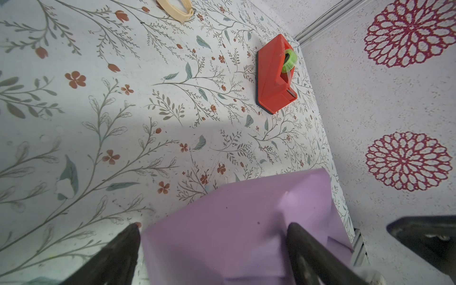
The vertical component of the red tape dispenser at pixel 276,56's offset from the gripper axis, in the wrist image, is 0.086 meters up.
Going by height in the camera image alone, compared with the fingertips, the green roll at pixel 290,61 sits higher.
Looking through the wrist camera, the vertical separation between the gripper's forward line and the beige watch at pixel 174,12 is 0.143 meters up.
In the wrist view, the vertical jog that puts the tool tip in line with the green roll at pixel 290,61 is 0.077 meters up.
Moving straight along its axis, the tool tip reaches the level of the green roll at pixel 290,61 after 0.310 meters.
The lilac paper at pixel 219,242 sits 0.012 meters from the gripper's fingertips.
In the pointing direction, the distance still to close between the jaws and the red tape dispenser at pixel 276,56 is 0.323 meters.
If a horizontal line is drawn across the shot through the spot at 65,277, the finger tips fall above it.
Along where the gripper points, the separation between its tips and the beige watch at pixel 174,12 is 0.240 meters.
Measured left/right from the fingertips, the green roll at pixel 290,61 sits 0.166 meters right.
